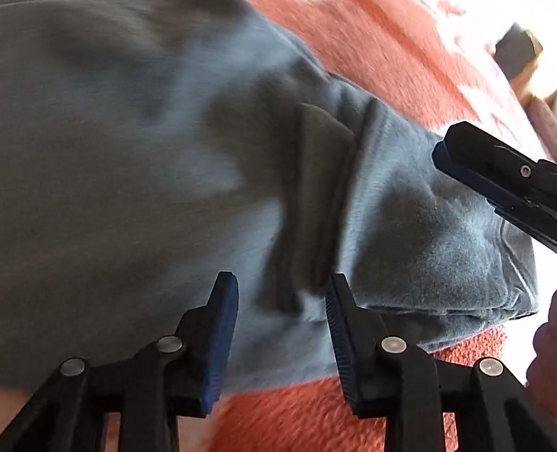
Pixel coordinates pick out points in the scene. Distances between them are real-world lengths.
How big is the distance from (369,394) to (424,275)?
0.125 metres

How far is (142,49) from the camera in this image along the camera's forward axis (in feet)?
0.450

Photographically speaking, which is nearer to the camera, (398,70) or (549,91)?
(398,70)

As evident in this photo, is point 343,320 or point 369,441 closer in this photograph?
point 343,320

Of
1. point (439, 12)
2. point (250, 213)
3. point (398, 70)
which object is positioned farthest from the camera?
point (439, 12)

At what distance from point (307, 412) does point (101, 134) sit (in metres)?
0.167

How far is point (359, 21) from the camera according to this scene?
0.973 ft

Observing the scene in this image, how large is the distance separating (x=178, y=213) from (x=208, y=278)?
3.0cm

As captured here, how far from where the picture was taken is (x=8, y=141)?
104 mm

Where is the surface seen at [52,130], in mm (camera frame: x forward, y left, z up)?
(116, 100, 40)

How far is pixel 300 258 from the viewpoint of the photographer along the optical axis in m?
0.151

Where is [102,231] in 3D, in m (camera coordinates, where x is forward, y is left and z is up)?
(0.119, 0.070, -0.003)

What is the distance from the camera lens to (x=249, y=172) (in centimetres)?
15.4

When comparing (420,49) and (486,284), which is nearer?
(486,284)

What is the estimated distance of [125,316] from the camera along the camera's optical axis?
0.382 feet

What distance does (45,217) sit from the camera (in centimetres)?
11.0

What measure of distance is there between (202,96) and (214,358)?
0.123m

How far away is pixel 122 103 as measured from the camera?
0.133 metres

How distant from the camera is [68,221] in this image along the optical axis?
11.4 centimetres

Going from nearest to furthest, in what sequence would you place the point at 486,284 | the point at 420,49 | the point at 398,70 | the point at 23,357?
the point at 23,357 → the point at 486,284 → the point at 398,70 → the point at 420,49

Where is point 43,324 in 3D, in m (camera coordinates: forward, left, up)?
(0.100, 0.091, -0.040)

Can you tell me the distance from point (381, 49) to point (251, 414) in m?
0.333

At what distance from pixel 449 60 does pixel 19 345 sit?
0.548 m
